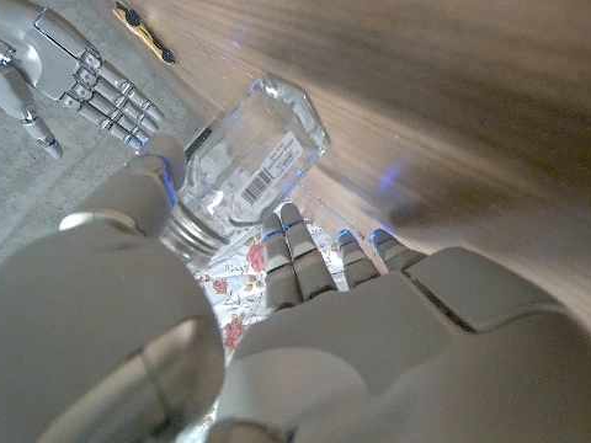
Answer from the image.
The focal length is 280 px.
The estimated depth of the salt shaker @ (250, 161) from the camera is 134 millimeters.
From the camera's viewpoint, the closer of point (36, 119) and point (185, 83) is point (36, 119).
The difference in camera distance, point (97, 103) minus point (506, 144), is 354 millimeters.
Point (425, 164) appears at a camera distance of 98 millimeters.
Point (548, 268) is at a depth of 87 millimeters.
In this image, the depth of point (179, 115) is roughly 959 millimeters.
